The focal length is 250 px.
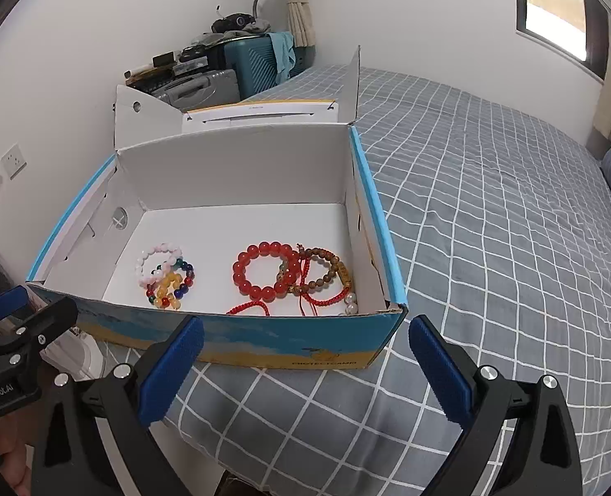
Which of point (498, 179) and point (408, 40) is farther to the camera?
point (408, 40)

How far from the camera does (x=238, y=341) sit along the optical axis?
155 mm

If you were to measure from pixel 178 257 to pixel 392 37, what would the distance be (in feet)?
4.000

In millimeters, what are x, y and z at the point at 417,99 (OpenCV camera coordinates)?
(408, -544, 747)

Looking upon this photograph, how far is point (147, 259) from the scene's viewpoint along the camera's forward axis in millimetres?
295

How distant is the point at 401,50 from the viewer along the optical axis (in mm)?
828

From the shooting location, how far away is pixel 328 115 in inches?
18.40

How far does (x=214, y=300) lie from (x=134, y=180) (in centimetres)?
23.6

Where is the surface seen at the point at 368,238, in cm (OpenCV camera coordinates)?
(4.6, -0.7, 18.3)

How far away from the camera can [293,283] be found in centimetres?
25.7

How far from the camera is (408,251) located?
284 mm

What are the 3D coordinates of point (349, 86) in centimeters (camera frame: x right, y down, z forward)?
(6.1, -22.3, 29.7)

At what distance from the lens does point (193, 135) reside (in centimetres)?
27.1

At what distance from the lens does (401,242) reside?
29.5cm

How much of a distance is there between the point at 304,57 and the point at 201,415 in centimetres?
146.5

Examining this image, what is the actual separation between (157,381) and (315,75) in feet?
3.962

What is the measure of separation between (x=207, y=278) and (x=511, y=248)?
412 millimetres

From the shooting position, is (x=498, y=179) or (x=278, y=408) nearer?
(x=278, y=408)

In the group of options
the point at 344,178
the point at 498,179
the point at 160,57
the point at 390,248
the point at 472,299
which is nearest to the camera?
the point at 390,248

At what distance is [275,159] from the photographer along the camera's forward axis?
0.989ft

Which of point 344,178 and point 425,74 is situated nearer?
point 344,178

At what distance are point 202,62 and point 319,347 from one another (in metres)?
1.012

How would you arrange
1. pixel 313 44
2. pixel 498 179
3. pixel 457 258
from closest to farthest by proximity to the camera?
1. pixel 457 258
2. pixel 498 179
3. pixel 313 44
